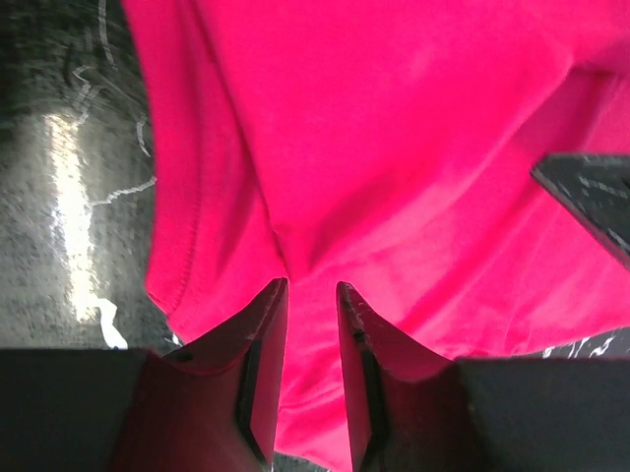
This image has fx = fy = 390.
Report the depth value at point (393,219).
196 millimetres
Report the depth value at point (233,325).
95 millimetres
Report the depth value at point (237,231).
182 millimetres
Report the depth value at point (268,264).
195 millimetres
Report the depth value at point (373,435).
62 millimetres
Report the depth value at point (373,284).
230 millimetres
